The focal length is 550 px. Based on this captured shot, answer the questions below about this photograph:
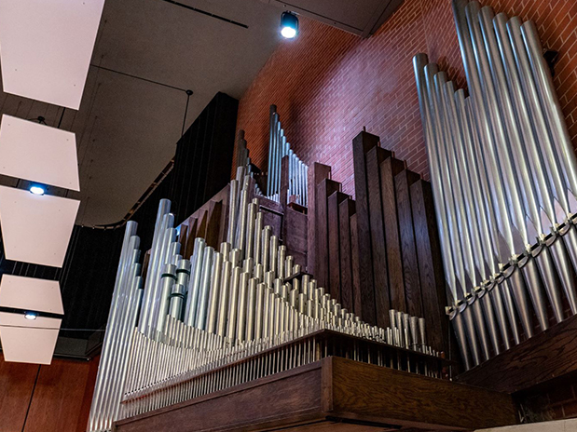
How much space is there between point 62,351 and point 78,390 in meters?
0.85

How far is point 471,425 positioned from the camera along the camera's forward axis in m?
2.50

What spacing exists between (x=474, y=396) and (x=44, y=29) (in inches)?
166

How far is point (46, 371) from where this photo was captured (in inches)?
441

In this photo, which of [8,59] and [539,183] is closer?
[539,183]

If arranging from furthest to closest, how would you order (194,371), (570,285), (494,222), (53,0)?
(53,0)
(194,371)
(494,222)
(570,285)

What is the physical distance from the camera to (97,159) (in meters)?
10.6

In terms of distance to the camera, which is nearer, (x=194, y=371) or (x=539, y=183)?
(x=539, y=183)

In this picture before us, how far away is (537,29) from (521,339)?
177 cm

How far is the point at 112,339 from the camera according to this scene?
551 cm

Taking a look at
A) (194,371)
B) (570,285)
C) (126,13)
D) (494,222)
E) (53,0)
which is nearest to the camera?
(570,285)

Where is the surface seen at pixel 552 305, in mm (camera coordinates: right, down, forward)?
(1173, 400, 2375)

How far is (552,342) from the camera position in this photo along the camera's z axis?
7.60 feet

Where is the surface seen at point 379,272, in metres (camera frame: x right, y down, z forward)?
(0.59, 0.36, 3.50)

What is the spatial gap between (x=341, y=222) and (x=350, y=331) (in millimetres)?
1382

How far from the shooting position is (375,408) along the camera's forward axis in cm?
223

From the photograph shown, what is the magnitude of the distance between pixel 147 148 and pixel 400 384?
8.80 m

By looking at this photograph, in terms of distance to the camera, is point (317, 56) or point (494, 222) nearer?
point (494, 222)

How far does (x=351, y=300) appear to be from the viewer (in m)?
3.62

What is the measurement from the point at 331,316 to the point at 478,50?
1840 mm

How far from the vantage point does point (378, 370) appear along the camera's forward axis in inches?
91.6

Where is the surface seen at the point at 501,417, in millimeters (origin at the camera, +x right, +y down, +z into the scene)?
(1023, 967, 2570)

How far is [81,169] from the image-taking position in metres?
10.8
